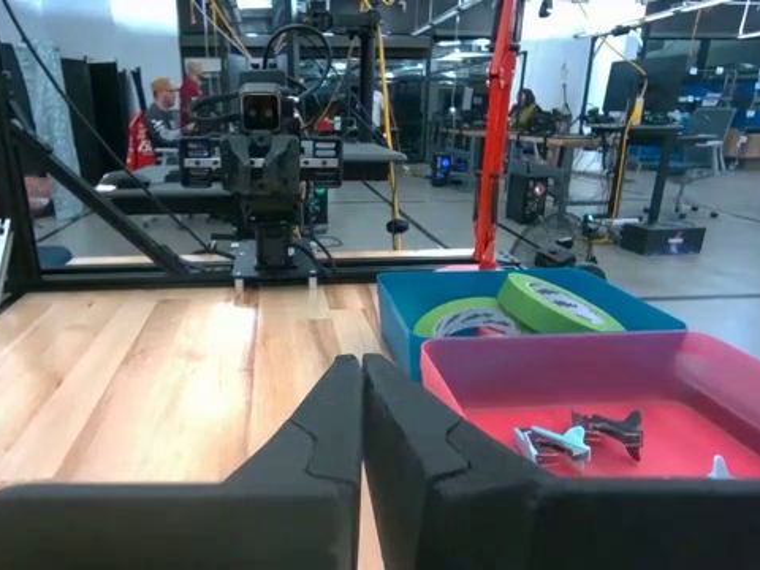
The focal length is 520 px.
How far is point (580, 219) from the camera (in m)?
4.644
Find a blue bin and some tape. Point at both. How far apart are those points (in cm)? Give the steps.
Blue bin: pixel (415, 292), depth ~ 59.6 cm
Tape: pixel (471, 315), depth ~ 54.3 cm
Difference across the image ~ 5.5 cm
Depth difference = 59.6 - 54.3 = 5.3 cm
Total distance = sqrt(difference across the image**2 + depth difference**2) = sqrt(5.5**2 + 5.3**2) = 7.6 cm
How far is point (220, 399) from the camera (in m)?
0.464
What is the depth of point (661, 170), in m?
4.350
